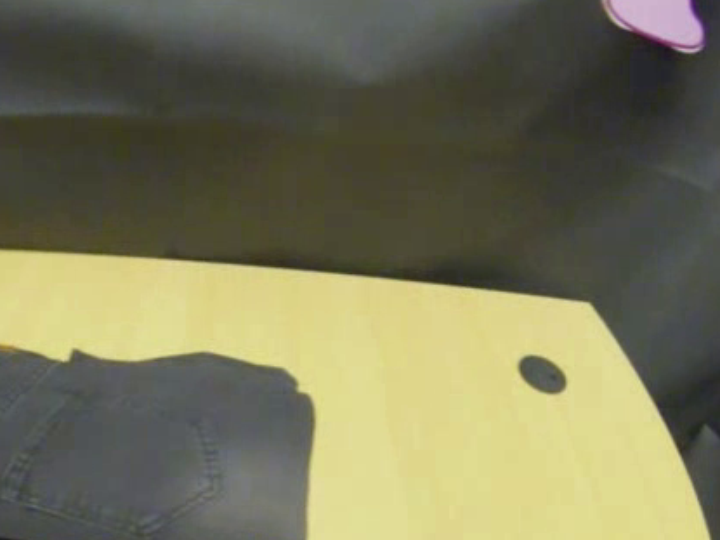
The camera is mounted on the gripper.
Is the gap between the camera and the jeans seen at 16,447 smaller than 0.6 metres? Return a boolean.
true
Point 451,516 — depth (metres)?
0.372
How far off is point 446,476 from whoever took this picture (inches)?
15.9
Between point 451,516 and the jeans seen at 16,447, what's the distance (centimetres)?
30.6
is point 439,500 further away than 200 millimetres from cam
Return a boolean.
true
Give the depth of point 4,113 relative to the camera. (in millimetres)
463
